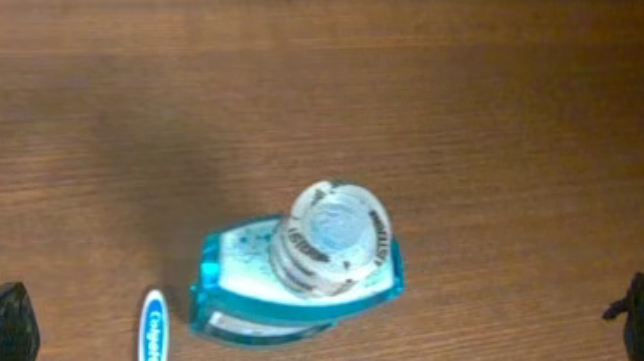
(1) Drawing a vertical divider line midway between the teal mouthwash bottle seen at (302, 267) and the toothbrush seen at (156, 311), which side of it is the toothbrush seen at (156, 311) on, right or left?
Solution: left
(2) If a cursor that belongs on the teal mouthwash bottle seen at (302, 267) sat on the toothbrush seen at (156, 311) instead, which way would it be off, right or left?
Solution: left
